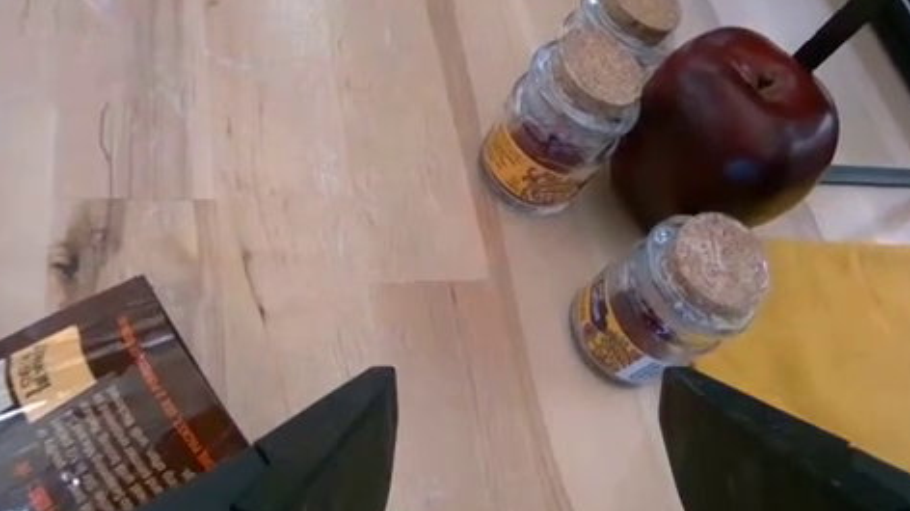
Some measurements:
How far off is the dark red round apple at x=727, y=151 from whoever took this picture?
approx. 7.8 in
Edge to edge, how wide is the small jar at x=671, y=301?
approx. 1.5 in
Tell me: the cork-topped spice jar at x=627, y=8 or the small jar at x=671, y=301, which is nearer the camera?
the small jar
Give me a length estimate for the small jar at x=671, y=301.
approx. 2.6 in
